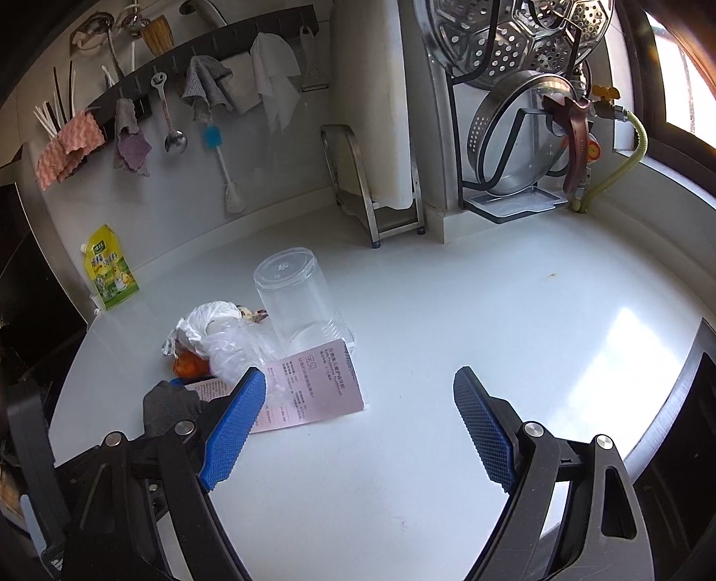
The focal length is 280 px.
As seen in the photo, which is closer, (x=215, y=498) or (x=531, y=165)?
(x=215, y=498)

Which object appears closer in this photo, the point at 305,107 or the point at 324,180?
the point at 305,107

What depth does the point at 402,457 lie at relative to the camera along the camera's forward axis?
166 millimetres

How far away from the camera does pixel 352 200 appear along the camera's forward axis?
44.1 centimetres

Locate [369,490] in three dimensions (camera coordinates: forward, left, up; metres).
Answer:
(0.152, -0.007, -0.122)

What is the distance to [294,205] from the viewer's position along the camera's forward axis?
1.707ft

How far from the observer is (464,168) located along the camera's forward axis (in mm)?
293

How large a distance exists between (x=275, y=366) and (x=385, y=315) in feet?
0.391

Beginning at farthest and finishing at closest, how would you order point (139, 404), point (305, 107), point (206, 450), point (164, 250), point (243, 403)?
point (164, 250) → point (305, 107) → point (139, 404) → point (243, 403) → point (206, 450)

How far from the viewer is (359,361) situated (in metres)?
0.236

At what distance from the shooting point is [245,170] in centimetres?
44.8

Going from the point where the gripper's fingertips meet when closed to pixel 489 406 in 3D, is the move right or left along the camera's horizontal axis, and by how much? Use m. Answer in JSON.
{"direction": "right", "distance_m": 0.043}

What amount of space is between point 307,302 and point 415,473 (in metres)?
0.143

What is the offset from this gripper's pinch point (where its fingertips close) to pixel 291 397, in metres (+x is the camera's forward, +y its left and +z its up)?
(0.069, 0.053, -0.034)

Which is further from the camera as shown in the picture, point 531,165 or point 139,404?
point 531,165

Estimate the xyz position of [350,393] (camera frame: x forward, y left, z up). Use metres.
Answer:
(0.180, 0.007, -0.060)

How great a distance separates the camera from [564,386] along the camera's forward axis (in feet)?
0.558

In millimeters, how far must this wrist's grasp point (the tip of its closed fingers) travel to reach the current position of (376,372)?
98

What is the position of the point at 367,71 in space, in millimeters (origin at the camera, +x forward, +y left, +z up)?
(222, -8, 257)

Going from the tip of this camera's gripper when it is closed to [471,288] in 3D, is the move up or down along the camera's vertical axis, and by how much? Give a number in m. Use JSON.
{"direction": "up", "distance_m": 0.054}

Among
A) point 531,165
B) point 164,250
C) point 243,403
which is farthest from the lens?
point 164,250

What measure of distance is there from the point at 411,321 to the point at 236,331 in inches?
6.22

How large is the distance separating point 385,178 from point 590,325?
0.262 meters

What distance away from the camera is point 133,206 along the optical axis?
1.303ft

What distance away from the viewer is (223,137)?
393 millimetres

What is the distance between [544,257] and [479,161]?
0.150 meters

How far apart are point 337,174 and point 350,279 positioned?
26.2cm
